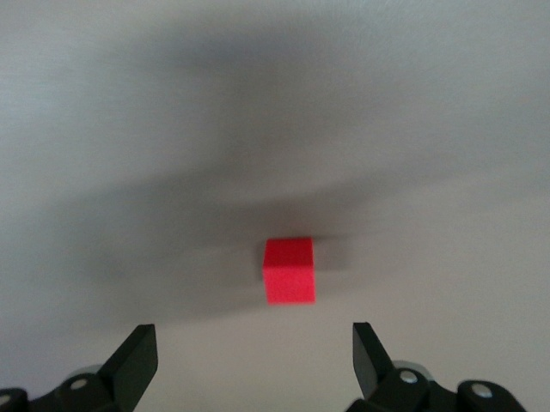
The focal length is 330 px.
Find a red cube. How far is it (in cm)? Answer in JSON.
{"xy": [289, 271], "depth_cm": 23.4}
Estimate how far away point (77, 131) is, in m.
0.230
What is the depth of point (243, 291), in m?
0.293
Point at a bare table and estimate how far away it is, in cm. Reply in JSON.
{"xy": [447, 130], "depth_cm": 21.3}
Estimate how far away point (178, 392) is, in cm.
37.3
